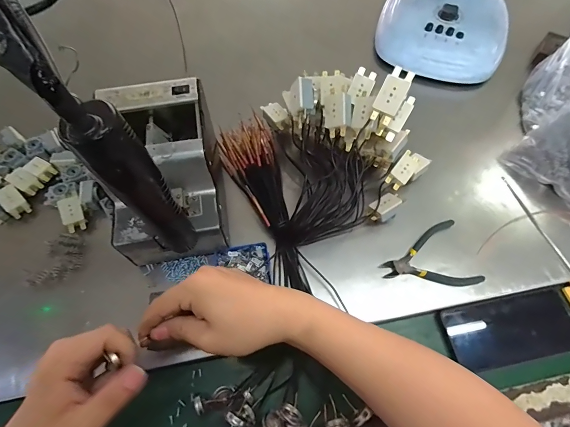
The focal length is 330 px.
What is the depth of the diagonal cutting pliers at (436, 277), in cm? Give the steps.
Edges: (383, 277), (485, 277)
Physical span across the line of sight ~ 13.5 cm
Apparent span = 485 - 383 = 102 px
Distance = focal length * physical span / apparent span = 330 * 13.5 / 102 = 43.7 cm
